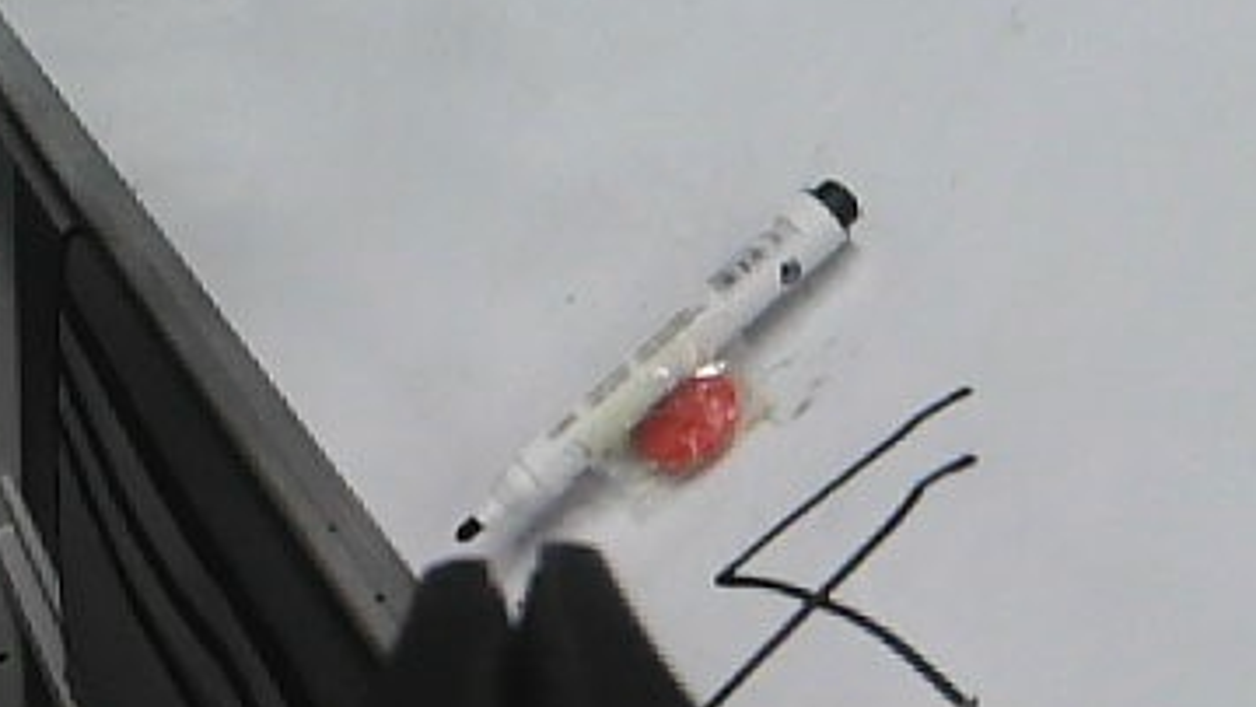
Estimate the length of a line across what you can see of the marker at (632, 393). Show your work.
Real size ≈ 12.5 cm
Edge pixels: (481, 533), (849, 194)
Size in pixels = √((849 − 481)² + (533 − 194)²) = 500 px
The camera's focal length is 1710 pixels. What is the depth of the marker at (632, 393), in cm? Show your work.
Depth = focal length × real size / size in pixels = 1710 × 12.5 / 500 = 42.8 cm
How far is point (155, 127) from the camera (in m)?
0.658
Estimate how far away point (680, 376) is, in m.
0.421
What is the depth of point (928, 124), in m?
0.441
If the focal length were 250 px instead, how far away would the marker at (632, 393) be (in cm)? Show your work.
Depth = focal length × real size / size in pixels = 250 × 12.5 / 500 = 6.2 cm
